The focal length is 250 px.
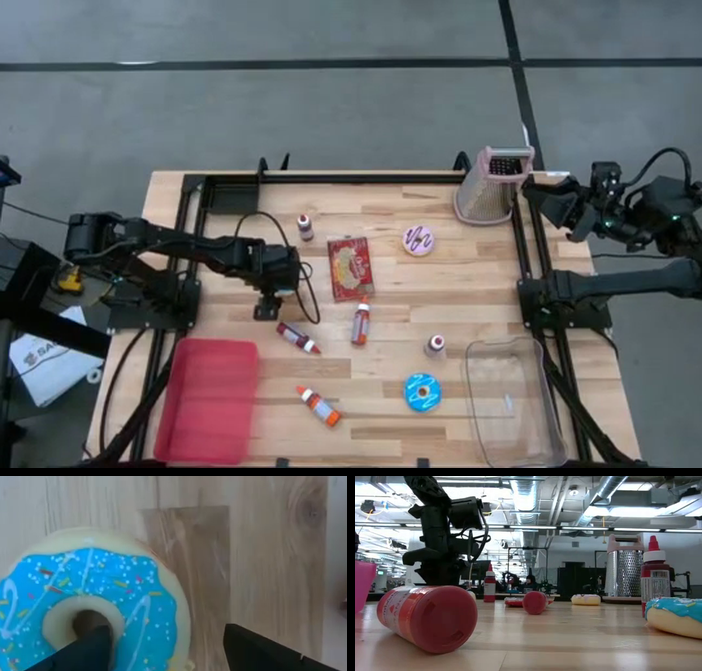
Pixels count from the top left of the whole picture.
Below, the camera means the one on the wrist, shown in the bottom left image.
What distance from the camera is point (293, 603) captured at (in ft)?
0.407

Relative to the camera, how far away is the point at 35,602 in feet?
0.284

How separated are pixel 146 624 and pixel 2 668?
0.058 m

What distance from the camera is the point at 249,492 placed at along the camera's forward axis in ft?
0.397

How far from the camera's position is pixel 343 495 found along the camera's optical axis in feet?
0.405

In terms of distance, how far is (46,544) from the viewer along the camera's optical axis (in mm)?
90

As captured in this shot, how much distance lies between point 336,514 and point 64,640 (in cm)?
13.1

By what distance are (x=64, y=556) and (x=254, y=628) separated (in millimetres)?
91

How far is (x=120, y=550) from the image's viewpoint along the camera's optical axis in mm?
91

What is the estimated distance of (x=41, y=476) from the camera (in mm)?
115

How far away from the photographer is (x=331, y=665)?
0.126 metres

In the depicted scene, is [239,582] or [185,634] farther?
[239,582]

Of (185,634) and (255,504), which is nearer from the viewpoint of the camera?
(185,634)

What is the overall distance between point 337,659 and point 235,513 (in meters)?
0.085

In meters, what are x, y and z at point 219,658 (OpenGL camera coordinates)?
(0.022, -0.042, -0.123)

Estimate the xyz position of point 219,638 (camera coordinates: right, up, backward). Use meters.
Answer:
(0.022, -0.031, -0.122)

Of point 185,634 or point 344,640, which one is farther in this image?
point 344,640

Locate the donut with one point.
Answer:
(91, 616)
